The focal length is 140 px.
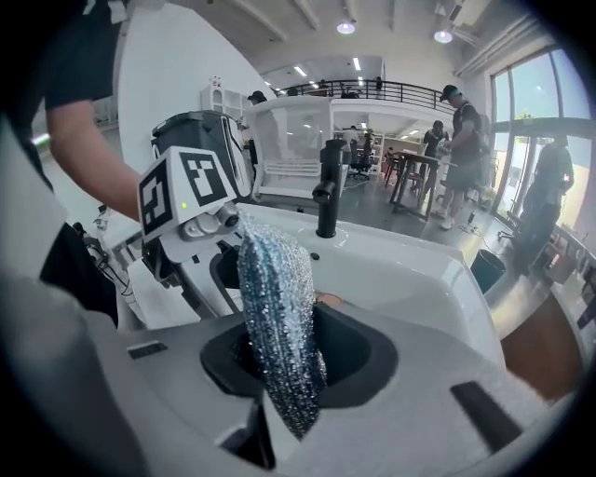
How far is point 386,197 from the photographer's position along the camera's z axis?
229.6cm

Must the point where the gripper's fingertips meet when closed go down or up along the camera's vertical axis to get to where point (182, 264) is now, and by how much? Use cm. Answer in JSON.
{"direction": "up", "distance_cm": 2.6}

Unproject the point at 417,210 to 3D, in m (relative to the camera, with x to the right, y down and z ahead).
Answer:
(1.673, -0.327, 1.631)

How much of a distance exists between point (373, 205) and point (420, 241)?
77.89 inches

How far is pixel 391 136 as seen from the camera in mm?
3857

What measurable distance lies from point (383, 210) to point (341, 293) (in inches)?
76.77

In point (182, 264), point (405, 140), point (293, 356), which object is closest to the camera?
point (293, 356)

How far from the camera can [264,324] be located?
6.2cm

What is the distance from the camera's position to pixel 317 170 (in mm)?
725

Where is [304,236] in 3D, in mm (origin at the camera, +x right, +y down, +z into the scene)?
(11, 7, 326)

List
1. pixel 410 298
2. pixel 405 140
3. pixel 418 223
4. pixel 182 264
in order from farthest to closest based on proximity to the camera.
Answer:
pixel 405 140, pixel 418 223, pixel 410 298, pixel 182 264

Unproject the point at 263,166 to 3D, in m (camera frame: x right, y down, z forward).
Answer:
(-0.232, -0.418, 0.809)

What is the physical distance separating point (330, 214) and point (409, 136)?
607.8cm

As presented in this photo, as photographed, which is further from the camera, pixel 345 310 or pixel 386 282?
pixel 386 282

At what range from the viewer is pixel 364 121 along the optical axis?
13.061 feet

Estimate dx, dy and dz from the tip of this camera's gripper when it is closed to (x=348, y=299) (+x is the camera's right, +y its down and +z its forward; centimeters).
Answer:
(11.5, 9.5, 17.8)

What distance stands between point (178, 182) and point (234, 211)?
2.63 inches

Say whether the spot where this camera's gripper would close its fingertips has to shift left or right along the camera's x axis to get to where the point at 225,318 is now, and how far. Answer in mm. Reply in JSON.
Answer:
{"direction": "left", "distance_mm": 39}

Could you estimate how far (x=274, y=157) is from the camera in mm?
766

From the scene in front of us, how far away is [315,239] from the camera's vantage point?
0.313 meters

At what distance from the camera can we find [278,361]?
2.47 inches

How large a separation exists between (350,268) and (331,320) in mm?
217

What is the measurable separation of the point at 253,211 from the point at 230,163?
969 millimetres

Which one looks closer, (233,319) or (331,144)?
(233,319)

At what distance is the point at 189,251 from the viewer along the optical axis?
4.17 inches

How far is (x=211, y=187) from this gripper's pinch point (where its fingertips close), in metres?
0.129

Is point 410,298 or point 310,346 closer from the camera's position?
point 310,346
